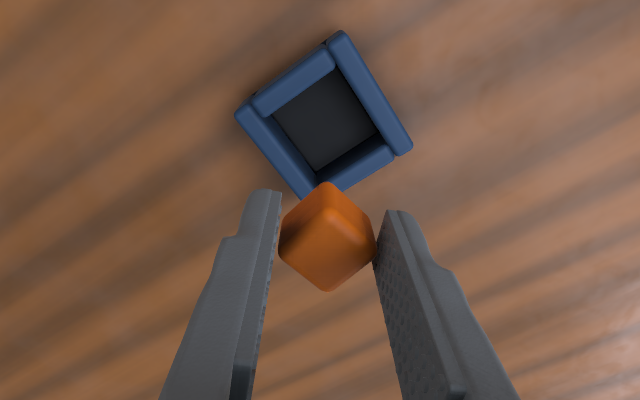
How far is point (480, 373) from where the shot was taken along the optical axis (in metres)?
0.073

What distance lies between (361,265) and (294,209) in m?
0.032

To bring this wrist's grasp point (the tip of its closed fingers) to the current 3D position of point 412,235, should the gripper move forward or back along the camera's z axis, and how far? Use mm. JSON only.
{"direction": "back", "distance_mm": 29}

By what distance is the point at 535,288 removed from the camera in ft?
0.964

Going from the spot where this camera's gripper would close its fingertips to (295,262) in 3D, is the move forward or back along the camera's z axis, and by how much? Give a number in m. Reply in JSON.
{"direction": "back", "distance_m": 0.021}

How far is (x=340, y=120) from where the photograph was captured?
22.2cm

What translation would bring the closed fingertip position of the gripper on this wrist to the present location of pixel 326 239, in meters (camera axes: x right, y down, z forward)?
(-0.001, 0.008, -0.025)

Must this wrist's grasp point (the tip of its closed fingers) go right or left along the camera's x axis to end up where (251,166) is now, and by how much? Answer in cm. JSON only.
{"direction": "left", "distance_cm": 4.7}

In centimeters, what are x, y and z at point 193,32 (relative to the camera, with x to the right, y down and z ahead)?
(-6.9, -9.2, 21.0)

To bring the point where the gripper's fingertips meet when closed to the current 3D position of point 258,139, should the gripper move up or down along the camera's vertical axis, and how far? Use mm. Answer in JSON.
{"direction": "up", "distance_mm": 37}

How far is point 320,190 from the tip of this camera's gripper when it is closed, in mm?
16

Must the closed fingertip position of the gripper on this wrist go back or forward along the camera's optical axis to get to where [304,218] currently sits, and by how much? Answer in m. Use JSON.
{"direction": "back", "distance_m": 0.021}

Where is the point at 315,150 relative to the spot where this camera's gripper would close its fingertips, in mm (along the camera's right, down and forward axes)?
(-6, -34, 84)

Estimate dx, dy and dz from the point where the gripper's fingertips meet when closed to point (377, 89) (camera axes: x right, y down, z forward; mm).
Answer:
(26, -61, 50)

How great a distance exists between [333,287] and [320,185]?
0.117 feet

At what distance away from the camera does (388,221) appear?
12.6cm

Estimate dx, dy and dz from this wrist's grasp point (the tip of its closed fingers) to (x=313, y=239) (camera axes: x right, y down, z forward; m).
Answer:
(-0.005, 0.008, -0.025)

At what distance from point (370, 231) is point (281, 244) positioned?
0.031 m

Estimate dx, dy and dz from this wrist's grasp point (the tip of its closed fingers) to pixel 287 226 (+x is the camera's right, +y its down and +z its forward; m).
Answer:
(-0.014, 0.005, -0.013)

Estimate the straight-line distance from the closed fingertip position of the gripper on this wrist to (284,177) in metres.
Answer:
0.077
